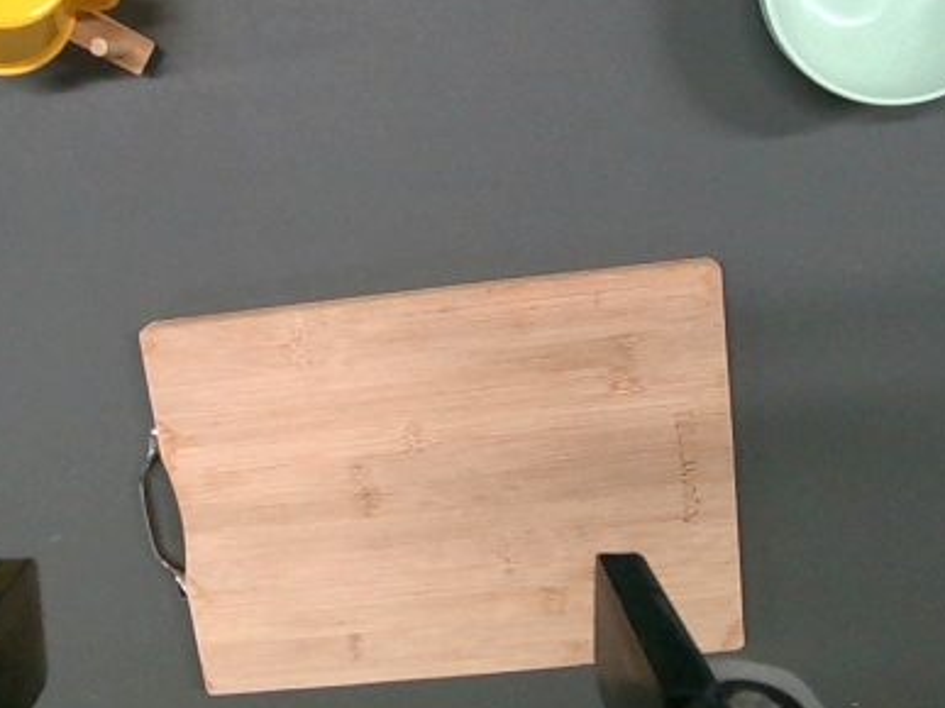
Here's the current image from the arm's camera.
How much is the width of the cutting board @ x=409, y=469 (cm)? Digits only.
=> 32.4
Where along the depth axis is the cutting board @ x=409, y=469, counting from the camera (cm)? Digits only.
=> 55.0
